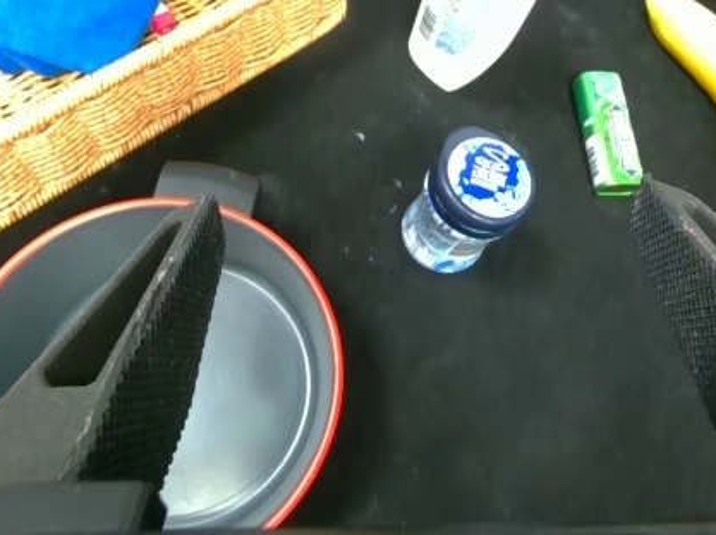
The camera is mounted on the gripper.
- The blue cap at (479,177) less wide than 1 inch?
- No
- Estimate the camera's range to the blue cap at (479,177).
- Approx. 9.8 inches
